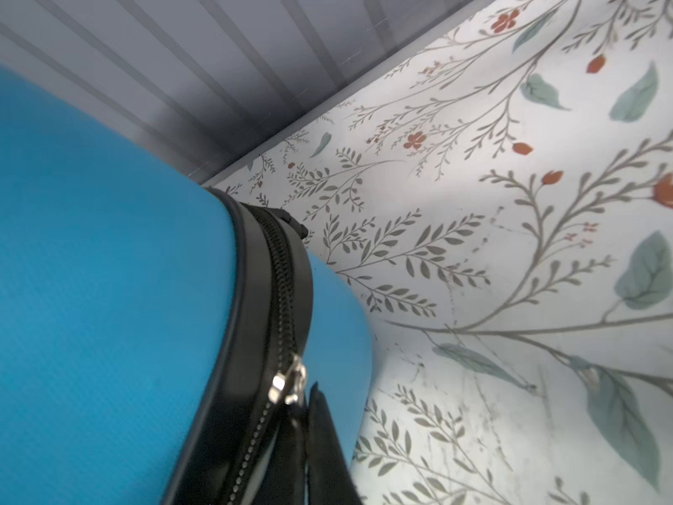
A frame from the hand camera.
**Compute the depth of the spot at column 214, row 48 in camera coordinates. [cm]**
26.0 cm

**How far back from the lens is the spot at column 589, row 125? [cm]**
15.6 cm

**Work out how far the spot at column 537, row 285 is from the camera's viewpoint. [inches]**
5.7 in

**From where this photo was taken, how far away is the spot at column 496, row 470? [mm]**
130 mm

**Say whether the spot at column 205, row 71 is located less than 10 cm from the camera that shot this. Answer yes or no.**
No

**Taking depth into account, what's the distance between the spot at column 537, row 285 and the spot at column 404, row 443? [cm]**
9.8 cm

